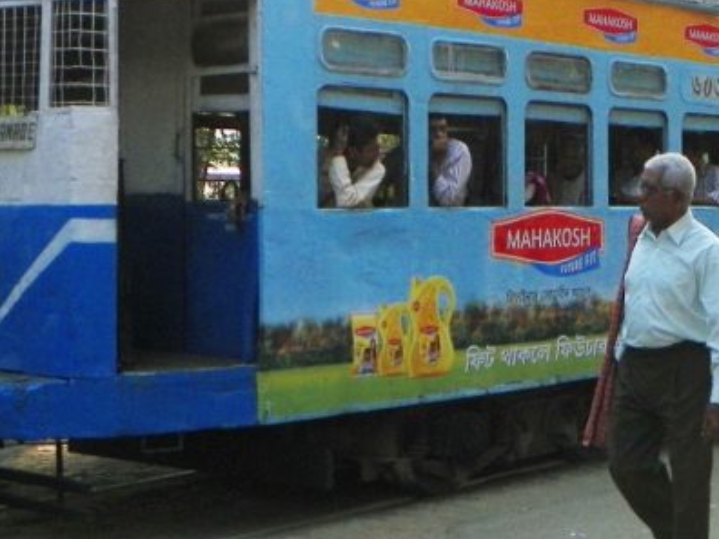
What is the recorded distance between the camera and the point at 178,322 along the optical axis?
8493 millimetres

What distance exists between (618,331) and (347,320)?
2.14 metres

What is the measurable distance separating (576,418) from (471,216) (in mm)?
1804

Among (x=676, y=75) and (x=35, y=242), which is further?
(x=676, y=75)

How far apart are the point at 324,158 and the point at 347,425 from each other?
1435 mm

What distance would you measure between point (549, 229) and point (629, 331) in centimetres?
323

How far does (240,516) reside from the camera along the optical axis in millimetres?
8473

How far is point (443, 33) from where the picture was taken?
28.0ft

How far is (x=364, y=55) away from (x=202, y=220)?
123 centimetres

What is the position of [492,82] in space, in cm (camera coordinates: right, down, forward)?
(76, -107, 884)

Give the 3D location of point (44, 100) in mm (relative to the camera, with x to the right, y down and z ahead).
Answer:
(-1512, -821, 7730)

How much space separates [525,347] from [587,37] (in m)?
1.96

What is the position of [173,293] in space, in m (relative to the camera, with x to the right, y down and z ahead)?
(-0.99, 0.12, 8.54)

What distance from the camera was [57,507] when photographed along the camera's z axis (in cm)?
782

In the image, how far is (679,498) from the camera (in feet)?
19.7

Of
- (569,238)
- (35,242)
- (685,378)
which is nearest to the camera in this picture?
(685,378)

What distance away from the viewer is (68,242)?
25.0 ft

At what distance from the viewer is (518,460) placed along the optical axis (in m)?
9.61

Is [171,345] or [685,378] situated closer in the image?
[685,378]

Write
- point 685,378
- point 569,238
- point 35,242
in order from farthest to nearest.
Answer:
point 569,238 > point 35,242 > point 685,378

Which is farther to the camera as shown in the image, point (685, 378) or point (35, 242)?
point (35, 242)

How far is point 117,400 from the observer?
7449 millimetres

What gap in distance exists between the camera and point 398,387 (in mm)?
8352
